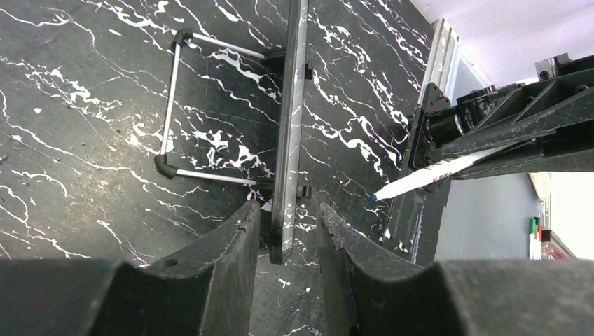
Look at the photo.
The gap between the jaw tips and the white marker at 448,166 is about 11cm.
